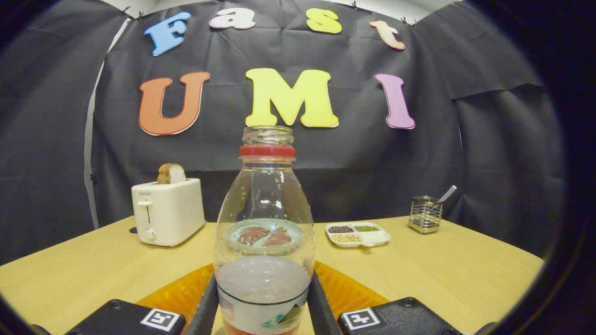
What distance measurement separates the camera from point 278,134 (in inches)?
4.03

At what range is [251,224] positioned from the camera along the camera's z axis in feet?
0.299

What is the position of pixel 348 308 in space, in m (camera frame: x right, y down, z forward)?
(0.028, 0.074, 0.075)

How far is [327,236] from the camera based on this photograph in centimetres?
48.2

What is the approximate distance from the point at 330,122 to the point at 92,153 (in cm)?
100.5

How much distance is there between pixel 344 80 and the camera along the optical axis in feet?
2.565

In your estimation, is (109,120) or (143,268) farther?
(109,120)

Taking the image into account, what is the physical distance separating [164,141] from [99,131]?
36.4cm

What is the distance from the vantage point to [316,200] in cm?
70.3

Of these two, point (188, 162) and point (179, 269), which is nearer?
point (179, 269)

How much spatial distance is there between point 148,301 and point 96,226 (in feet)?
2.978

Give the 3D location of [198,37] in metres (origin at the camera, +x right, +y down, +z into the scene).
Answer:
(-0.407, -0.709, 0.695)

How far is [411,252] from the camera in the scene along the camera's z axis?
1.191ft

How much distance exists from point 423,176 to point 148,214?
0.991 m

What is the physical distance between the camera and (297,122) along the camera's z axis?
72.2 cm

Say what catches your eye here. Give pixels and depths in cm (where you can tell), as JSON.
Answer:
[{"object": "wooden table", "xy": [91, 266]}, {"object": "clear plastic bottle", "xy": [264, 247]}, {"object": "orange ribbed disc", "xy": [174, 294], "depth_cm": 7.4}, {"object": "white toaster", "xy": [167, 210], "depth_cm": 36.4}, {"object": "wire holder", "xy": [424, 212]}]

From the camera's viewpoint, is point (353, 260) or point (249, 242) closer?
point (249, 242)

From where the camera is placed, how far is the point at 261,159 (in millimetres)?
100
